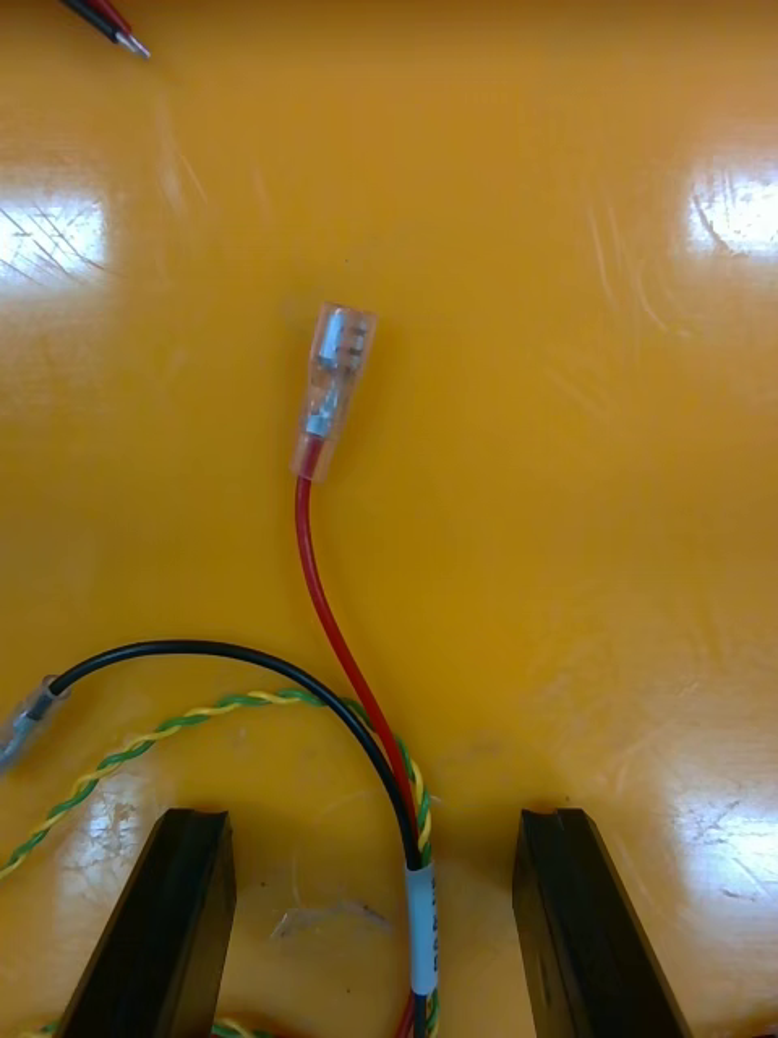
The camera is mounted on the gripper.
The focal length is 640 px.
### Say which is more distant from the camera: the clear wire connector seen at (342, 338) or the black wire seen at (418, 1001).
The black wire

